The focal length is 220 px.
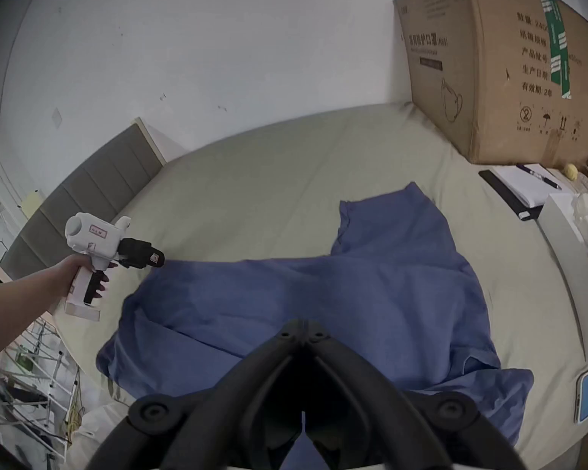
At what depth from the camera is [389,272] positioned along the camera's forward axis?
0.870 ft

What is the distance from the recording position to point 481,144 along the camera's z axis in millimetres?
339

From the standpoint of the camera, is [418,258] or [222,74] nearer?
[418,258]

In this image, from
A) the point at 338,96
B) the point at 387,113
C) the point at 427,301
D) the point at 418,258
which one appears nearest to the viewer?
the point at 427,301

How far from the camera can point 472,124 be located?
33.2cm

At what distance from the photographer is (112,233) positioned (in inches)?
12.64

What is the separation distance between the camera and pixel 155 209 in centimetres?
71.1

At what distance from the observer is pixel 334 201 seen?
0.42 meters

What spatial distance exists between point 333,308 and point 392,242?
5.28 inches

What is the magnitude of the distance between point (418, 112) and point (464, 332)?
80.7 cm

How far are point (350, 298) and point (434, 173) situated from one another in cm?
34.3

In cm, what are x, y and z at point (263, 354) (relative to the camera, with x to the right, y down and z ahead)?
(-1.2, 4.7, 7.6)

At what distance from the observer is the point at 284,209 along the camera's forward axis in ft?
1.47

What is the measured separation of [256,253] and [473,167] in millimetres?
515

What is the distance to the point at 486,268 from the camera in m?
0.23

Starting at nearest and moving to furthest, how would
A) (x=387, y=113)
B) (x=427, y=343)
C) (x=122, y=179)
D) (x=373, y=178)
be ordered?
(x=427, y=343), (x=373, y=178), (x=387, y=113), (x=122, y=179)

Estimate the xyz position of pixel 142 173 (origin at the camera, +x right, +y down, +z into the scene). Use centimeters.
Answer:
(-92.9, -36.9, 108.2)

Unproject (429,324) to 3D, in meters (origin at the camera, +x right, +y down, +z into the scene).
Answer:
(0.152, 0.103, 0.200)

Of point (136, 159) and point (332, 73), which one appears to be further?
point (136, 159)

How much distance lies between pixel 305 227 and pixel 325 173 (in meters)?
0.18

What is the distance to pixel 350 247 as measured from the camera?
0.32m

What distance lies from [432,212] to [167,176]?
114.6 cm

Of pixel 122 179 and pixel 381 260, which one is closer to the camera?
pixel 381 260
